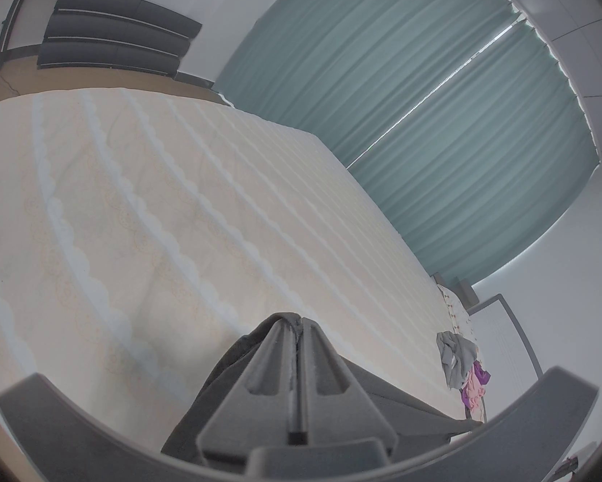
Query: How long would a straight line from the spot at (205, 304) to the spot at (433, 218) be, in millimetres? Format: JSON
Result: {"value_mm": 1768}
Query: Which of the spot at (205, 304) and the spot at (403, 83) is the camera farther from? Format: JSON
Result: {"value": "spot at (403, 83)"}
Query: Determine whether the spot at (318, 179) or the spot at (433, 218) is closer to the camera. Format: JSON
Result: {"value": "spot at (318, 179)"}
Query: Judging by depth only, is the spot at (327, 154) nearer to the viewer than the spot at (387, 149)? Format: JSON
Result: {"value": true}
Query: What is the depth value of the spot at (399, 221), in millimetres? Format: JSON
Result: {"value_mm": 1518}
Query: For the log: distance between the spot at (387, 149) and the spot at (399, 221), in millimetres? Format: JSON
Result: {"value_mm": 611}
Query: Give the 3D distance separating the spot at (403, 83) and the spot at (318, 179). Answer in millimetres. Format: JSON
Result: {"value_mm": 1332}
